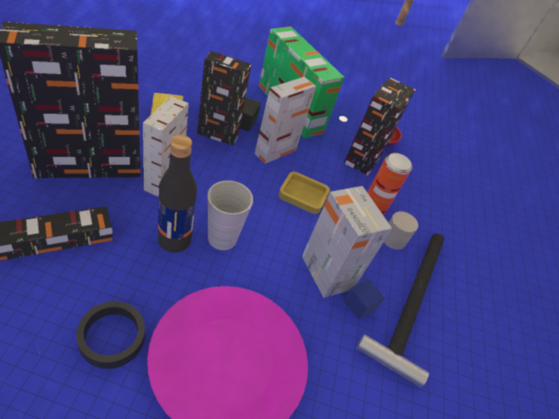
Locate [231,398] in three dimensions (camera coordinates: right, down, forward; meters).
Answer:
(-0.068, 0.270, 0.639)

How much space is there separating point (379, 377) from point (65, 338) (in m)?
0.482

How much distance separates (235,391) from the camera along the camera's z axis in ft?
2.119

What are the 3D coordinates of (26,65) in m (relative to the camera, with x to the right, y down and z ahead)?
(-0.381, -0.217, 0.655)

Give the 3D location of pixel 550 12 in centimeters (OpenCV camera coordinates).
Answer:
(86.1, -62.7, 148.8)

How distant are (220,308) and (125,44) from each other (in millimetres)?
441

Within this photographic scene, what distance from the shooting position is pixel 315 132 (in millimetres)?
1079

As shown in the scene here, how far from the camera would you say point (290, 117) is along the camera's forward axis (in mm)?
925

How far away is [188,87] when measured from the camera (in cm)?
111.0

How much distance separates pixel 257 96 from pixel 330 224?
0.544m

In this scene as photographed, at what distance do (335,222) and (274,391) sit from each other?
0.268 meters

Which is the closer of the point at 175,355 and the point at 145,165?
the point at 175,355

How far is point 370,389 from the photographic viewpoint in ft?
2.294

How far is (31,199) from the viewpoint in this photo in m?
0.791

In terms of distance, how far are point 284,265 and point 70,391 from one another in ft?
1.299

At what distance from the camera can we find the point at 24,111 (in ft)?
2.338

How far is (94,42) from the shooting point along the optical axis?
667 millimetres

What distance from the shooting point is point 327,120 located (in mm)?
1069

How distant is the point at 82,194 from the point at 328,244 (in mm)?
462
